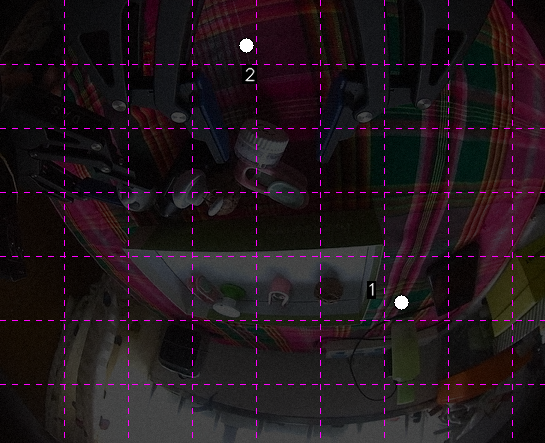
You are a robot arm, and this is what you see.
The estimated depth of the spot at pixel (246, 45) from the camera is 89mm.
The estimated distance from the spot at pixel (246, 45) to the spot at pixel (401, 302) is 327mm.
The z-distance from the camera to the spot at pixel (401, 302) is 233mm.
